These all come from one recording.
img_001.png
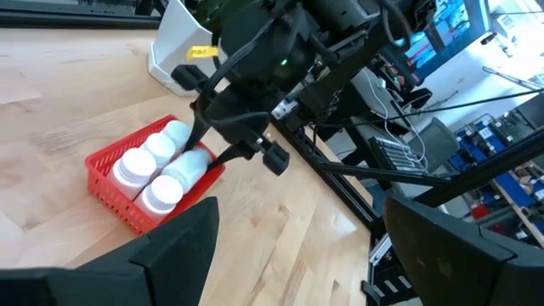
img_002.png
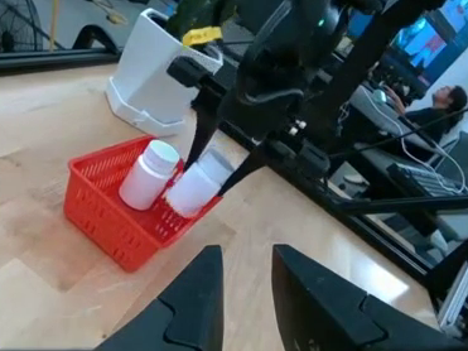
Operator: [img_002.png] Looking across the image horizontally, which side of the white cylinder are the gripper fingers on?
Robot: right
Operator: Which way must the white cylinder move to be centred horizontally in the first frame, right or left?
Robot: right
